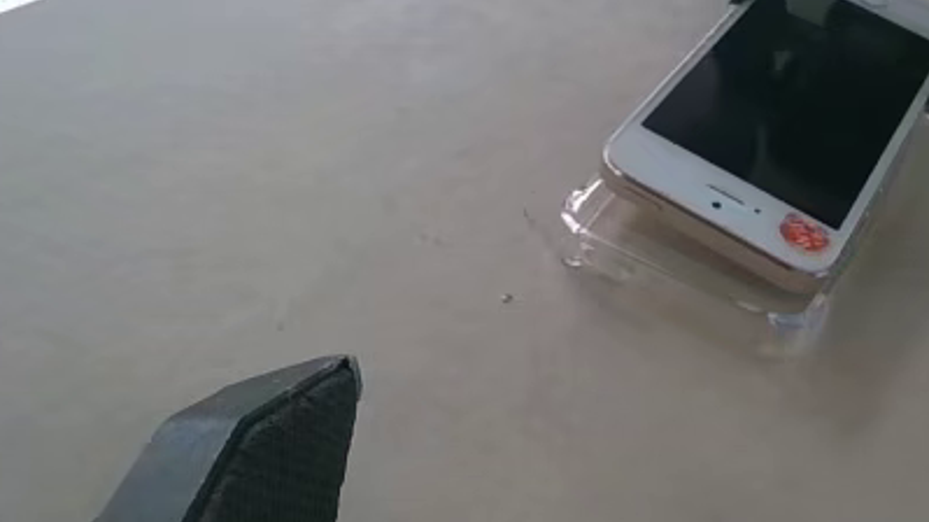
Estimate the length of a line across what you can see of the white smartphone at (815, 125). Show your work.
True size ≈ 5.9 cm
Edge pixels: (690, 54), (892, 169)
Apparent size = √((892 − 690)² + (169 − 54)²) = 232 px
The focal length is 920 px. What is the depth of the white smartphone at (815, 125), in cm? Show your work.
Depth = focal length × true size / apparent size = 920 × 5.9 / 232 = 23.4 cm
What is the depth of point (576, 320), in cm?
18.3
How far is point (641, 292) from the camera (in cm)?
19.2
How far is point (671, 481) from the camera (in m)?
0.161
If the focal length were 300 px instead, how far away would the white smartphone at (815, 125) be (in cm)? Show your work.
Depth = focal length × true size / apparent size = 300 × 5.9 / 232 = 7.6 cm
